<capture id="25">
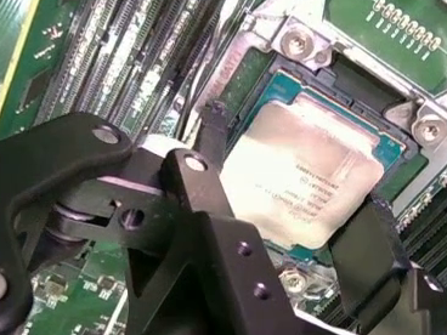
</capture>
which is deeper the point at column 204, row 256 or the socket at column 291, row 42 the socket at column 291, row 42
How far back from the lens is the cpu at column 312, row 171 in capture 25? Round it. 6 inches
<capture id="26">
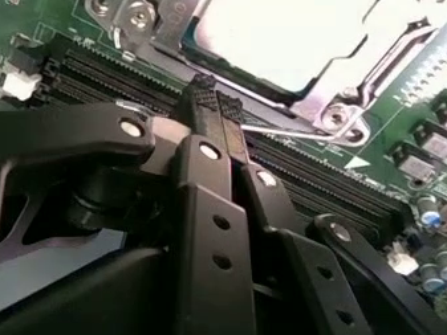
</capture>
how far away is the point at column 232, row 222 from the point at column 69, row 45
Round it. 4 inches
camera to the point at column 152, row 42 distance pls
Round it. 6 inches
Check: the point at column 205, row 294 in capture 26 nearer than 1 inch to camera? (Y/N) N
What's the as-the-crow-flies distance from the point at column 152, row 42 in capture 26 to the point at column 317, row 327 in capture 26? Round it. 4 inches
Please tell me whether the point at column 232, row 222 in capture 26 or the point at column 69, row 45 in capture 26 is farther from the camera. the point at column 69, row 45 in capture 26
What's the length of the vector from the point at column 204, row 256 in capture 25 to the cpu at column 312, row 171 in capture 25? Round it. 3 inches
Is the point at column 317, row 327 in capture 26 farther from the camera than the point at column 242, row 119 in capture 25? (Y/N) N
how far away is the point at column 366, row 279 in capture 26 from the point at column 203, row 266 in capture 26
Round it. 2 inches
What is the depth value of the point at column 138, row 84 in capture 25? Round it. 6 inches
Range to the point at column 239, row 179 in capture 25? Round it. 6 inches
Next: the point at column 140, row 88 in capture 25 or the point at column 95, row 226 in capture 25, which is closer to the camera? the point at column 95, row 226 in capture 25
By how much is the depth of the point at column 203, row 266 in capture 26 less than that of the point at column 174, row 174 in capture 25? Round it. 1 inch
